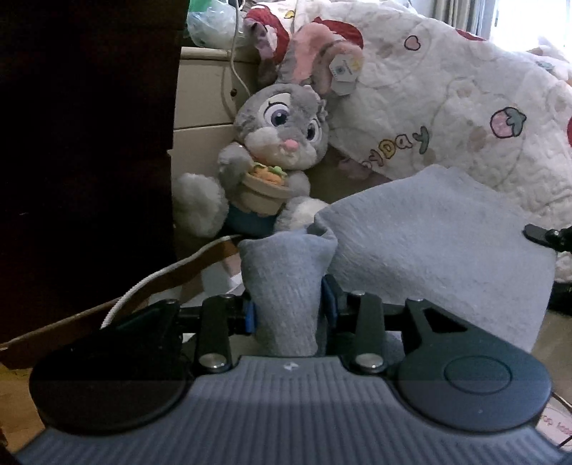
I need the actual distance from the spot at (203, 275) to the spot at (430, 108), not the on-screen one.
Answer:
About 49.9 cm apart.
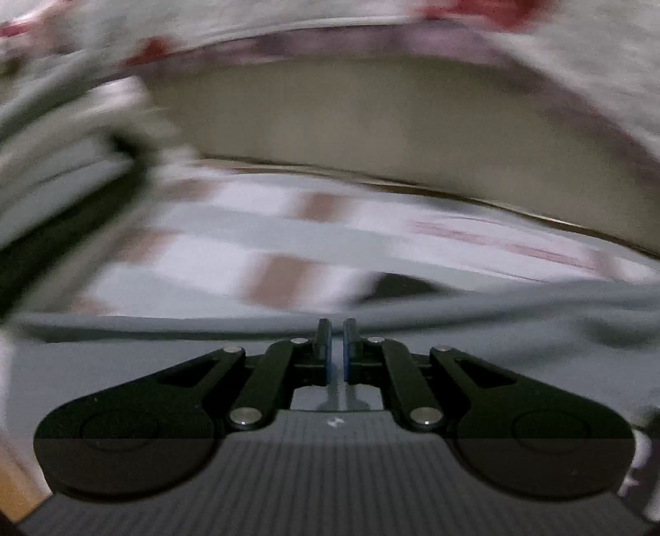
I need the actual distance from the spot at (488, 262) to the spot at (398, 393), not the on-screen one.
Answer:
About 30.2 cm apart.
